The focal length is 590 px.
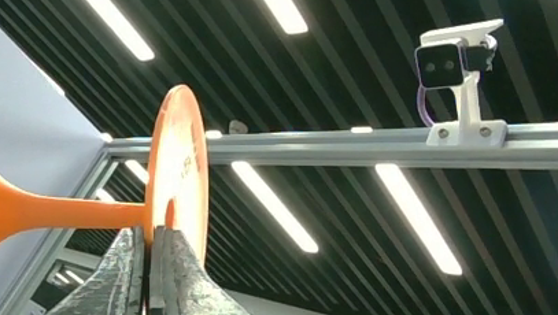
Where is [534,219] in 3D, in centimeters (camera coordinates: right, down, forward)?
(104.0, 26.2, 269.6)

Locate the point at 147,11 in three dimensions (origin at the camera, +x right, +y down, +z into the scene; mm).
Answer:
(-590, -655, 2587)

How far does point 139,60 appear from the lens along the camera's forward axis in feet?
9.459

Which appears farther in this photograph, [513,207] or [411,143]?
[513,207]

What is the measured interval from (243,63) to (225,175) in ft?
3.309

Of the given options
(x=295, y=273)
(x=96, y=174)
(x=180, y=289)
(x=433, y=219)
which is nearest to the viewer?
(x=180, y=289)

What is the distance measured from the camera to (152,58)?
2814mm

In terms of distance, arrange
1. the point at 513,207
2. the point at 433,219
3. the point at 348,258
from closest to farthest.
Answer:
the point at 513,207 → the point at 433,219 → the point at 348,258

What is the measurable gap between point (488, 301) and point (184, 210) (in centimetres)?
347.5

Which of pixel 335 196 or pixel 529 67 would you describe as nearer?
pixel 529 67

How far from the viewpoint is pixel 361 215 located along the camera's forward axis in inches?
126.06

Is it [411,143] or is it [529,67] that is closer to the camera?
[411,143]

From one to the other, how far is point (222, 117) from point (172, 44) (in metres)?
0.475

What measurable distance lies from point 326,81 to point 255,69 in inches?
12.81

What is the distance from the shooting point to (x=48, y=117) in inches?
36.40

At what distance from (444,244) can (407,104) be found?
963mm

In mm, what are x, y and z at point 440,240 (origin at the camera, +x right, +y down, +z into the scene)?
(762, 404, 3051)

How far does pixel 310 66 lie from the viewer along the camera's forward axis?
2.452m

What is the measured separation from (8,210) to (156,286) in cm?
5.4

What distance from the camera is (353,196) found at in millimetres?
3103

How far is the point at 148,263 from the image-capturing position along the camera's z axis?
4.44 inches

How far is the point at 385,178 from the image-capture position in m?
2.843

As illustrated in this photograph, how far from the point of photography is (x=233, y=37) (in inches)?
98.58
